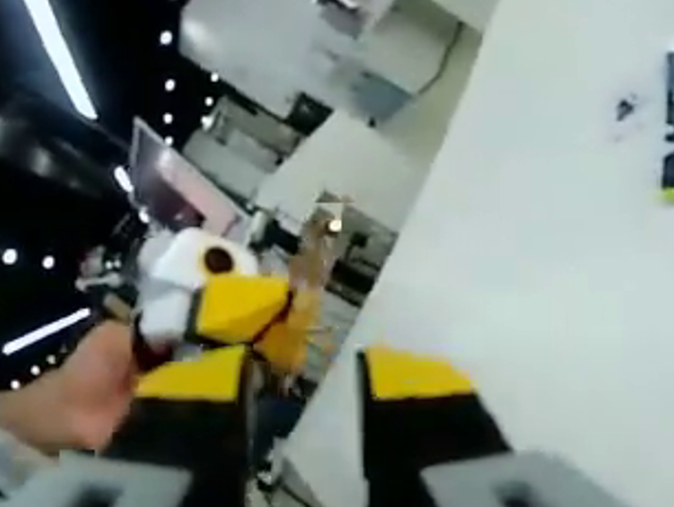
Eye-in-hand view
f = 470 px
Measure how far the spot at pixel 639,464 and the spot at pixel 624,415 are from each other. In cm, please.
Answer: 3.5
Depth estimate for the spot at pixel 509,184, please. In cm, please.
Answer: 46.9
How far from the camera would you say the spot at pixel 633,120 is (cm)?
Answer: 31.6
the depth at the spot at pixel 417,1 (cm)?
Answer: 335.7
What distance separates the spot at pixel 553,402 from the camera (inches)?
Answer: 10.7
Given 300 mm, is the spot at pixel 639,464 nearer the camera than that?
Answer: Yes.
